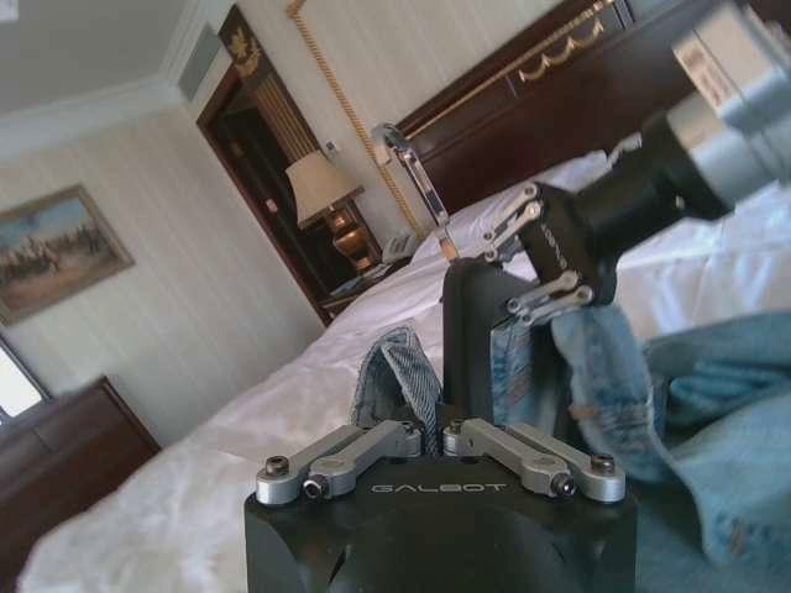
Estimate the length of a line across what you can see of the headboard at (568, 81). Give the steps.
True size ≈ 55.2 cm
Opposite edges: (529, 27), (614, 145)
Size in pixels = √((614 - 529)² + (145 - 27)²) = 145 px
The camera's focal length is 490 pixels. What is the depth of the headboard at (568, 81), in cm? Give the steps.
Distance from the camera = focal length × true size / size in pixels = 490 × 55.2 / 145 = 186.5 cm
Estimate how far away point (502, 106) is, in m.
2.087
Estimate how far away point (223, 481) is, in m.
0.984
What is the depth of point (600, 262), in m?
0.320
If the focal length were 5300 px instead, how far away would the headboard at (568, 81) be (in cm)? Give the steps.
Distance from the camera = focal length × true size / size in pixels = 5300 × 55.2 / 145 = 2017.7 cm
